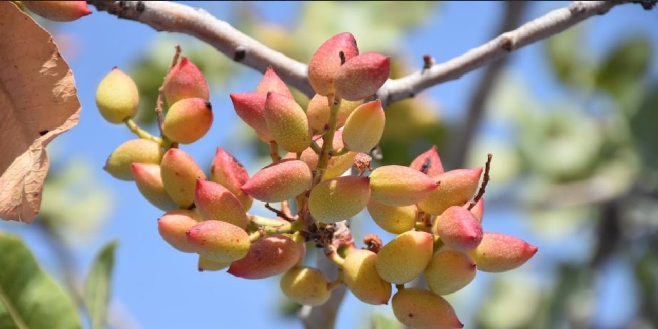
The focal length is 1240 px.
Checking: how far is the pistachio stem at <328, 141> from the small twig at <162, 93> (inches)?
3.3in
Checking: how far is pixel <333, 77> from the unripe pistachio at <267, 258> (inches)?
2.2in
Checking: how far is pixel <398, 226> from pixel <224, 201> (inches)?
2.0in
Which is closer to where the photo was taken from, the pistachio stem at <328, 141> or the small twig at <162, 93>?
The pistachio stem
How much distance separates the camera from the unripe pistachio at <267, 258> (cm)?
35.5cm
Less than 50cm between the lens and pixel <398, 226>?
Yes
